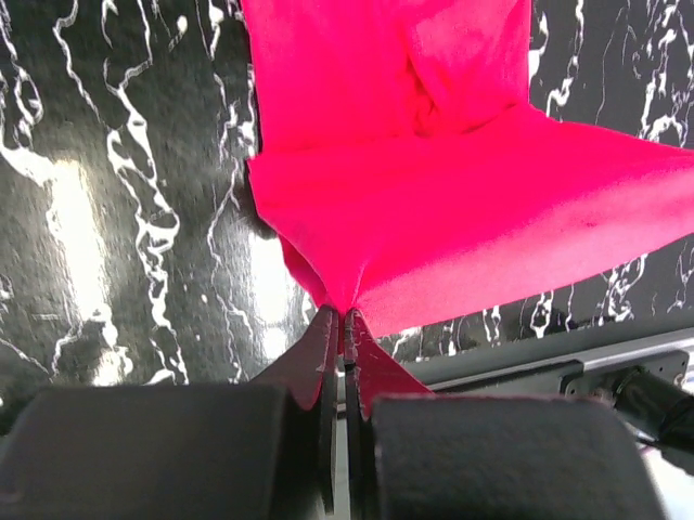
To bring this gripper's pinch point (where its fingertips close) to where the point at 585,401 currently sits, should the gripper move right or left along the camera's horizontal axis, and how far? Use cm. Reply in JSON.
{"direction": "right", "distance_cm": 2.1}

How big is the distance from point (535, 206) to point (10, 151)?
28.1cm

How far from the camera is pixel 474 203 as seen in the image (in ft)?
0.60

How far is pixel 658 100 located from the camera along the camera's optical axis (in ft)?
1.32

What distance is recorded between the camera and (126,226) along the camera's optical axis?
0.884 ft

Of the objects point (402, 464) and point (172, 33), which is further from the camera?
point (172, 33)

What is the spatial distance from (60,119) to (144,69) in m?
0.06

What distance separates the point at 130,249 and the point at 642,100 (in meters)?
0.46

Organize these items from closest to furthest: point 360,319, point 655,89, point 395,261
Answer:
point 360,319 < point 395,261 < point 655,89

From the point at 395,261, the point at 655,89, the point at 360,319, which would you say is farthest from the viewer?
the point at 655,89

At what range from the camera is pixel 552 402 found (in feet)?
0.11

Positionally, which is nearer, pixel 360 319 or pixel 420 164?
pixel 360 319

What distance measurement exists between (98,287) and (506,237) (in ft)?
0.82

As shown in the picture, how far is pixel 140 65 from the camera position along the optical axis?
250mm

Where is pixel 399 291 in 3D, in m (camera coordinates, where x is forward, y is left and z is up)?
(0.155, -0.019, -0.010)

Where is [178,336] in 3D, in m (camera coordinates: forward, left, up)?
(0.299, 0.121, -0.051)

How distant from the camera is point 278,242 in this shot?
0.31m

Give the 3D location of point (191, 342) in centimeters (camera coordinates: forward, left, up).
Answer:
(30.3, 11.3, -5.7)

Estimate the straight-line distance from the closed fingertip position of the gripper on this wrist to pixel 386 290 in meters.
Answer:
0.02

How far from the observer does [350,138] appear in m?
0.29

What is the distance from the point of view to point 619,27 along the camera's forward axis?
1.197ft

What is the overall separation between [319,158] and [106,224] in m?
0.14

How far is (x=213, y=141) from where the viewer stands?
10.81 inches

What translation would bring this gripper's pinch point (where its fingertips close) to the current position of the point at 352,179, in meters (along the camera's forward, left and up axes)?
(0.123, -0.005, 0.074)

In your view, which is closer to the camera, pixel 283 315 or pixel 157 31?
pixel 157 31

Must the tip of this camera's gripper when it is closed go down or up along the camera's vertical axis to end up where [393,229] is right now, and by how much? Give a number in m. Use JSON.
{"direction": "up", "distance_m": 0.033}

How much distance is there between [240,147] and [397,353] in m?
0.21
